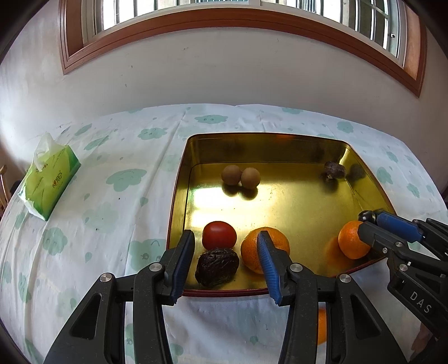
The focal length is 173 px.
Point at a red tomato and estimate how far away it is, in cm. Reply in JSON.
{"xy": [219, 234], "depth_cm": 14.2}
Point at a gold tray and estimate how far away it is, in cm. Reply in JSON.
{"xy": [280, 148], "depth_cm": 22.6}
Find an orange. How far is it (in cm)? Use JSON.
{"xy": [252, 252], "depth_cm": 12.8}
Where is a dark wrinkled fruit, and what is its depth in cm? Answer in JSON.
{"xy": [335, 170], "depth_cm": 20.3}
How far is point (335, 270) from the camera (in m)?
0.139
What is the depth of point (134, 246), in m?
0.157
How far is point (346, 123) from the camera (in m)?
0.362
